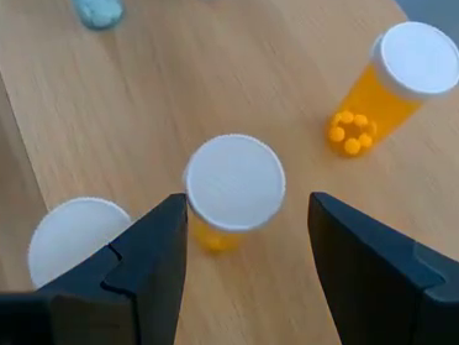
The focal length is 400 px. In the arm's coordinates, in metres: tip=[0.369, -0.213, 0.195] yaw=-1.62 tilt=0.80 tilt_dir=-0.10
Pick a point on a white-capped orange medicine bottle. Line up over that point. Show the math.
White-capped orange medicine bottle: pixel (233, 192)
Going straight down, the gripper lands at: (255, 208)
Gap right in the image ≈ -0.007 m
Gap up in the image ≈ 0.002 m
Image right, in the arm's axes = (cos(yaw), sin(yaw)) = (cos(-1.62), sin(-1.62)) = (-0.049, -0.999)
Image up, in the arm's axes = (-sin(yaw), cos(yaw)) = (0.999, -0.049)
Move = gap right * image right + gap up * image up = -0.007 * (-0.049, -0.999) + 0.002 * (0.999, -0.049) = (0.002, 0.007) m
Target = tip + move = (0.369, -0.213) + (0.002, 0.007) = (0.371, -0.206) m
Length of the move = sqrt(0.002^2 + 0.007^2) = 0.007 m
Lined up before the move (within 0.02 m)? 0.007 < 0.02, so yes
